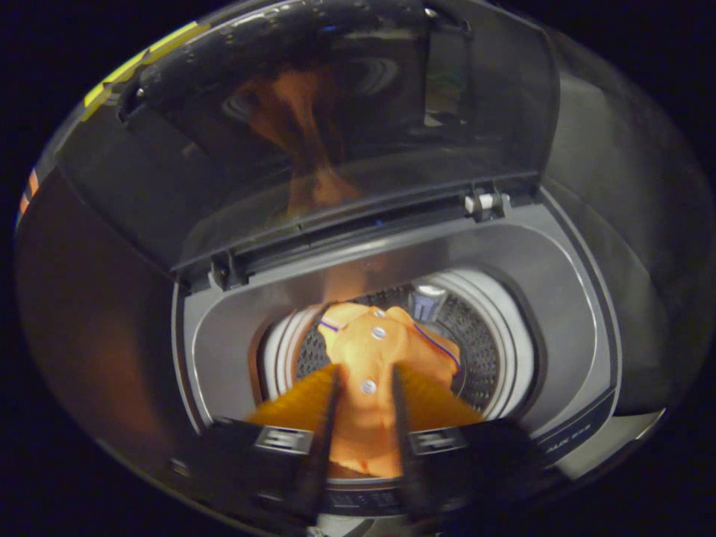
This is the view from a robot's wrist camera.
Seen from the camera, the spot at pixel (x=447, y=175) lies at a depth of 0.17 meters.
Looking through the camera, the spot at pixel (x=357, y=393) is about 0.11 meters away.
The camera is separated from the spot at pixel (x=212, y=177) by 0.14 meters.
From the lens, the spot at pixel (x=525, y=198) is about 0.18 meters away.
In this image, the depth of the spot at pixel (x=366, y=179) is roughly 0.17 meters.
